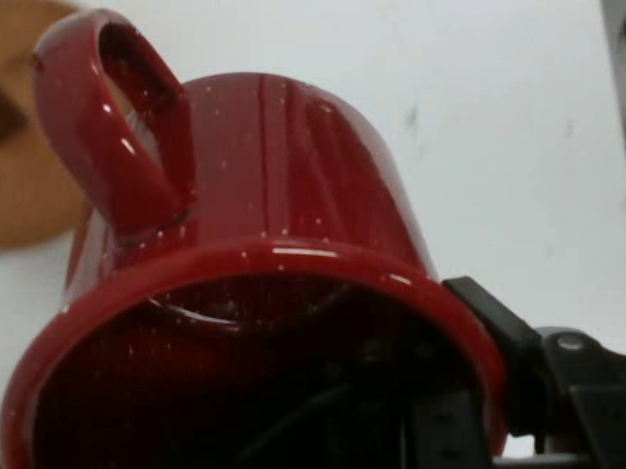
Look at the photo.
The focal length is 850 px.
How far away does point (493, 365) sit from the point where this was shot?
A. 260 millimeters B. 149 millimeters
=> B
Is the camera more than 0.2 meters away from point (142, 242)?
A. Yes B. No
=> B
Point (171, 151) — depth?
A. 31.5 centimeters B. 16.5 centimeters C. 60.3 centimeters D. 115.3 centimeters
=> B
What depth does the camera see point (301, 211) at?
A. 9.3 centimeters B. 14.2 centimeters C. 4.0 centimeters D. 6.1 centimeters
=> B
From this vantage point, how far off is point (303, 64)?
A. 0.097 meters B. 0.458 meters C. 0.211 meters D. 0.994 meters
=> B
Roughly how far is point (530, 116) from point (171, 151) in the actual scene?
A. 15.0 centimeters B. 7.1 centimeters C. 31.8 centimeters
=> C
